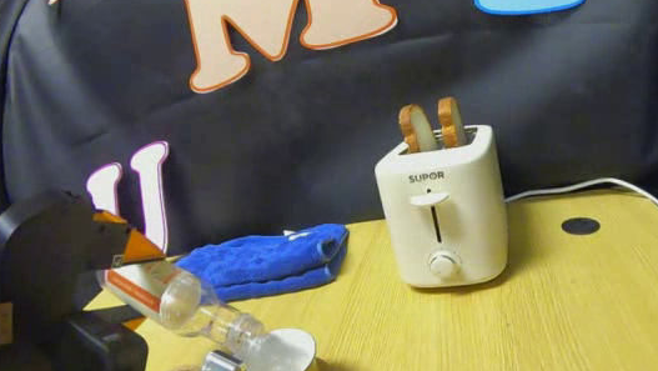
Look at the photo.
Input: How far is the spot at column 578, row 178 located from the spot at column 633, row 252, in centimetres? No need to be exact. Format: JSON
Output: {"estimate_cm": 23}
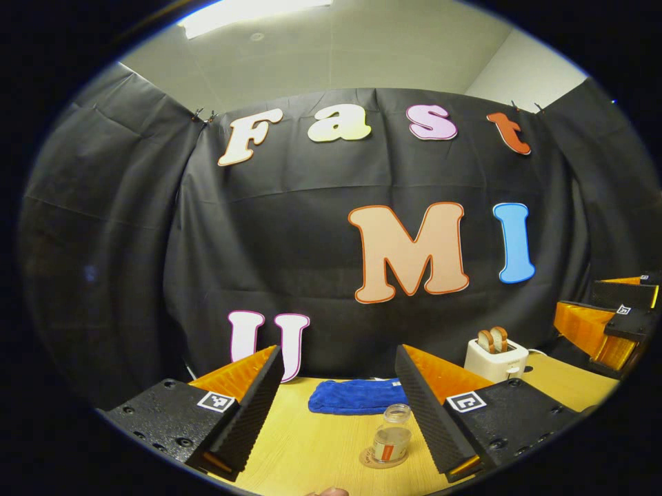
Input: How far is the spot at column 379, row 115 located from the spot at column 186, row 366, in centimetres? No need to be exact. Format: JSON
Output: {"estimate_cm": 152}
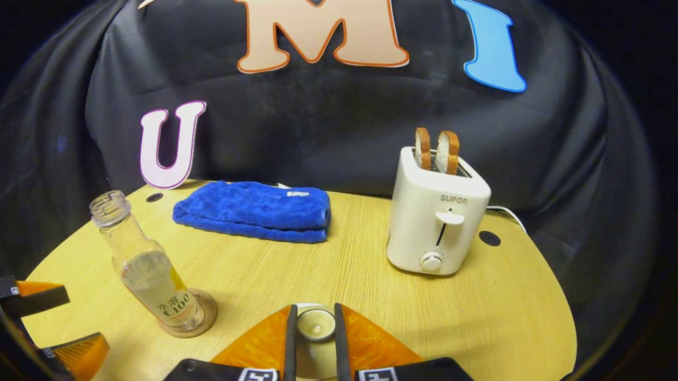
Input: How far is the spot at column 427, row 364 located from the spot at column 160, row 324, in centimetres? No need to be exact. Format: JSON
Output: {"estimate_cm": 33}
